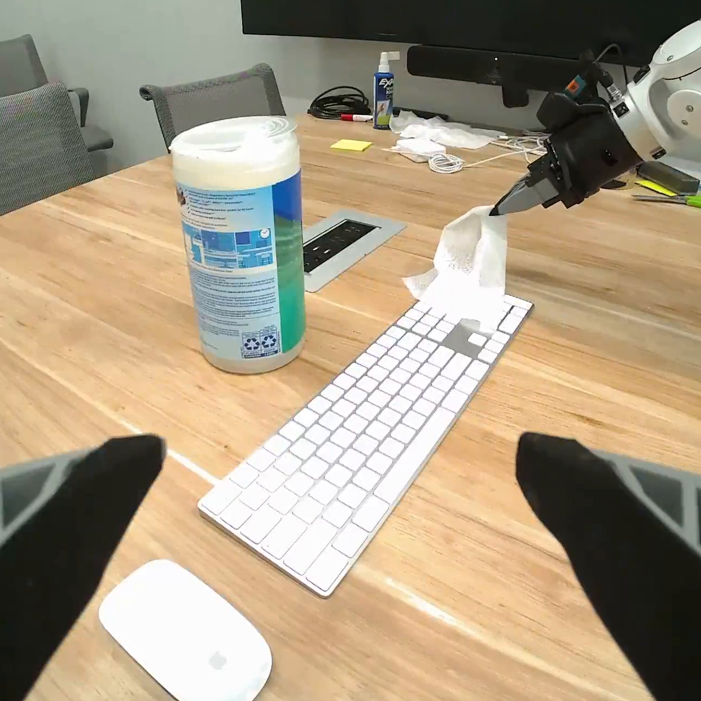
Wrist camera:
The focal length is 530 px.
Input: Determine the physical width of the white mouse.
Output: Maybe 57 mm.
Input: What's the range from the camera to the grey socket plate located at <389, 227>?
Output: Roughly 809 mm from the viewpoint.
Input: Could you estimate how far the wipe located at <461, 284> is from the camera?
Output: Around 615 mm.
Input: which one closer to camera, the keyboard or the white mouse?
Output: Should be the white mouse.
